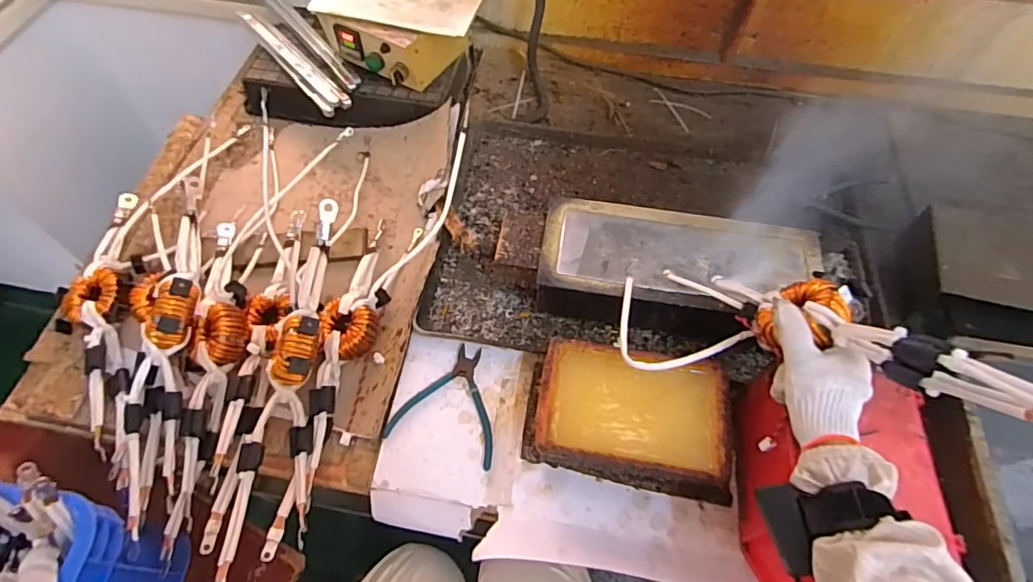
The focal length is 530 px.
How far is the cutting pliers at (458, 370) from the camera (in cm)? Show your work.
Edges: (481, 348), (482, 467)
True size parallel to the image plane ≈ 14.3 cm
Size in pixels = √((482 - 481)² + (467 - 348)²) = 119 px
Depth = focal length × true size / size in pixels = 530 × 14.3 / 119 = 63.7 cm
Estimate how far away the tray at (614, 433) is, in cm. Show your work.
Edges: (527, 403), (732, 436)
True size parallel to the image plane ≈ 23.4 cm
Size in pixels = √((732 - 527)² + (436 - 403)²) = 208 px
Depth = focal length × true size / size in pixels = 530 × 23.4 / 208 = 59.6 cm
